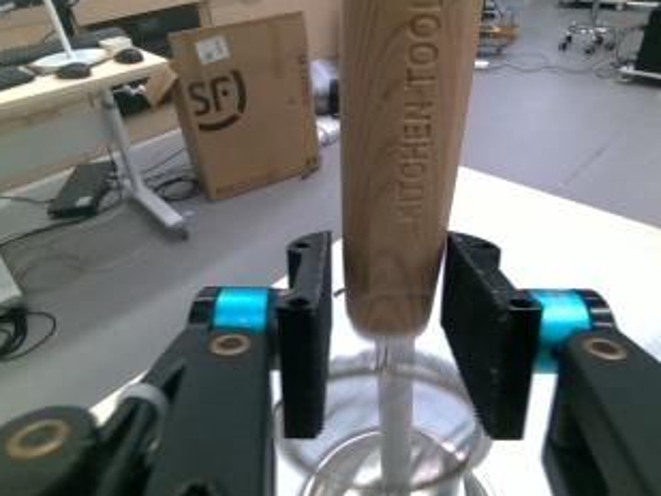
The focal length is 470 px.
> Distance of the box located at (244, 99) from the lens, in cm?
178.6 cm
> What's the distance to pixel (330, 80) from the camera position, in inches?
96.9 in
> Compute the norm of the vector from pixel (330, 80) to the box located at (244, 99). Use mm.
817 mm
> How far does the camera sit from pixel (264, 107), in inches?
72.5 in
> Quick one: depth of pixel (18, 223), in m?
1.892 m
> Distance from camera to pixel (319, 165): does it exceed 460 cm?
no
